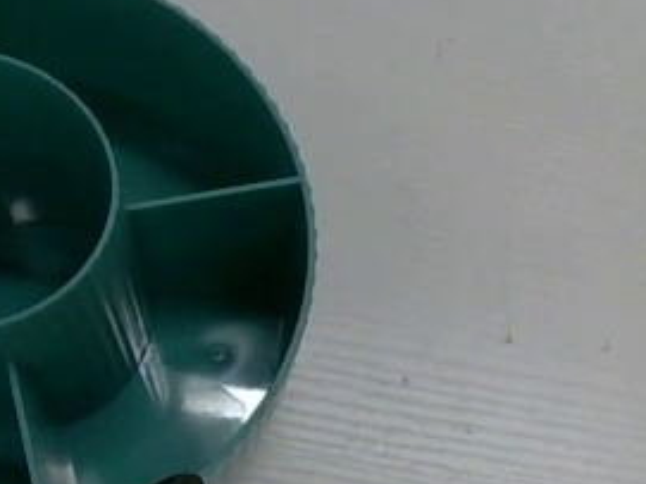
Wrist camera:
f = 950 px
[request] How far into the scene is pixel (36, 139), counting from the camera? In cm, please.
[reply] ~24.3 centimeters.
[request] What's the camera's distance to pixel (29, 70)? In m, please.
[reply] ~0.215 meters.
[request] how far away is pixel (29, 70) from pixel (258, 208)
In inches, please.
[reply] ~2.4 inches.
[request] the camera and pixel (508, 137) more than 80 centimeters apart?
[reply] No.
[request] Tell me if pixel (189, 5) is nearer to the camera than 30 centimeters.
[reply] No.
